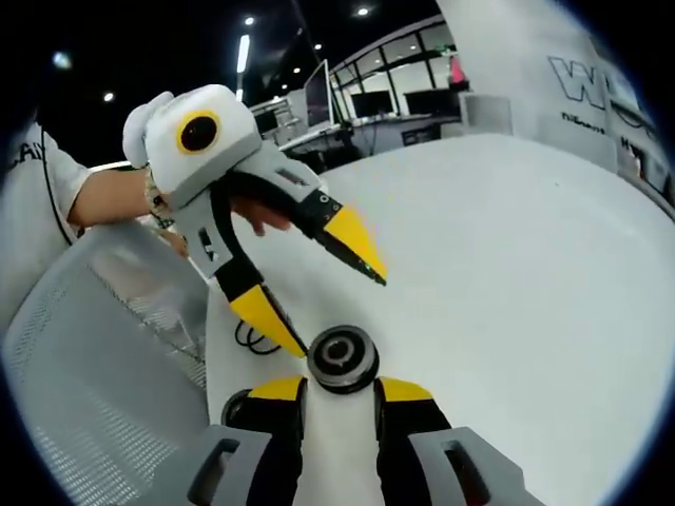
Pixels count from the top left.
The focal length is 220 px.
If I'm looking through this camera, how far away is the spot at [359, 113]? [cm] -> 210.2
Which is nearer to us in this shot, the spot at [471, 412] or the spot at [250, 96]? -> spot at [471, 412]
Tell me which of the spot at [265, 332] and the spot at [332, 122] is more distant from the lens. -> spot at [332, 122]
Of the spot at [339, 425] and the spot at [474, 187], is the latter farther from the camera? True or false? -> true
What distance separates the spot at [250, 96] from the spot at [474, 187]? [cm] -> 528.8
